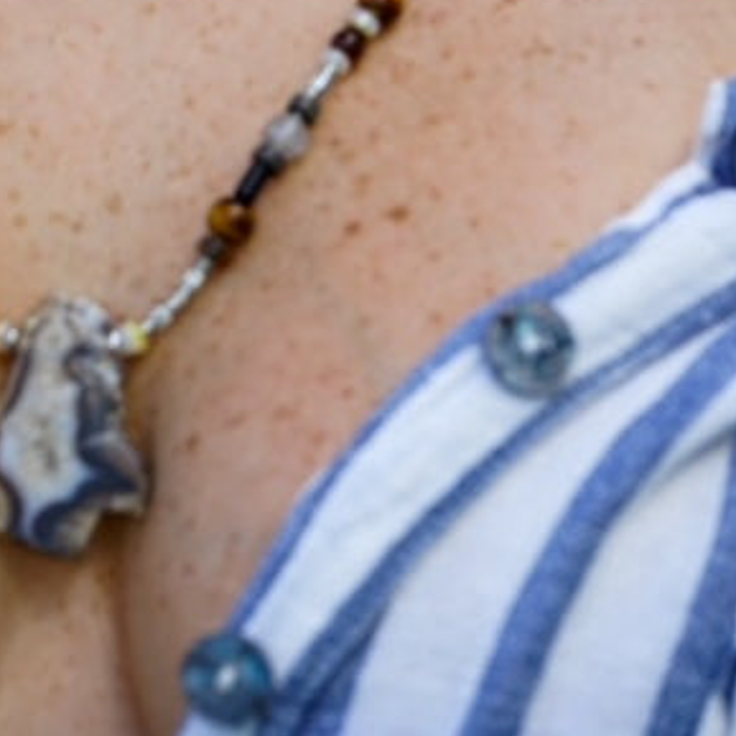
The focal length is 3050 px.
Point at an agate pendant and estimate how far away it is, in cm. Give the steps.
Location: (59, 434)
Opposite edges: (49, 553), (72, 299)
Span in pixels = sqrt((72 - 49)**2 + (553 - 299)**2) = 255 px
Real span ~ 4.9 cm
Depth = focal length * real span / span in pixels = 3050 * 4.9 / 255 = 58.6 cm
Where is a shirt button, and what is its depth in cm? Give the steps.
Location: (530, 350)
Opposite edges: (518, 304), (541, 398)
Span in pixels = sqrt((541 - 518)**2 + (398 - 304)**2) = 97 px
Real span ~ 1.8 cm
Depth = focal length * real span / span in pixels = 3050 * 1.8 / 97 = 56.6 cm
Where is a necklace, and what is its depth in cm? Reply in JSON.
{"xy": [75, 339], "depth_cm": 59.2}
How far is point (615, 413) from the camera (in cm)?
57.6
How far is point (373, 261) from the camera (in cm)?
59.6
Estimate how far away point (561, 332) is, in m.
0.569
